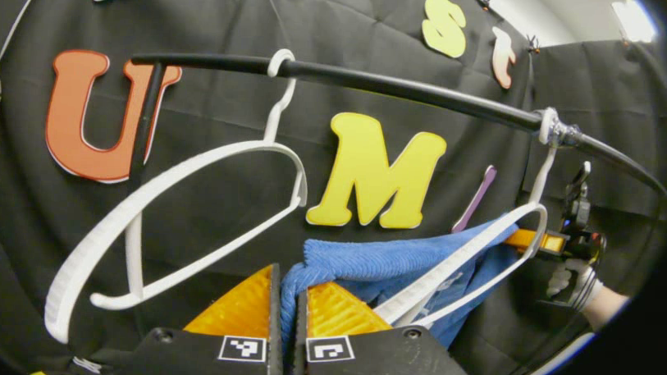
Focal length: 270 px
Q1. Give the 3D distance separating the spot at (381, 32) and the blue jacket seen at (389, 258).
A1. 598 millimeters

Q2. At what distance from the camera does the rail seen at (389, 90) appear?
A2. 178 millimeters

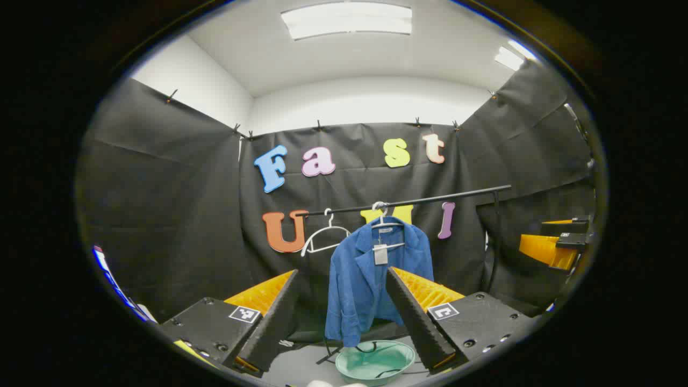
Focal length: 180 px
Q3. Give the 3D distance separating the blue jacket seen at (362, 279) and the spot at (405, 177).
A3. 795 millimeters

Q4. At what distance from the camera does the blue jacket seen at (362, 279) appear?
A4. 523 millimeters

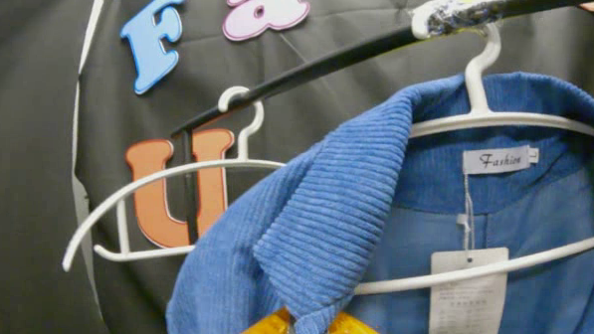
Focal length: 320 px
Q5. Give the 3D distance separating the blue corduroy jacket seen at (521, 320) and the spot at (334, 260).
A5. 153 millimeters

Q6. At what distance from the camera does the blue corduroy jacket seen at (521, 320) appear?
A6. 145 millimeters

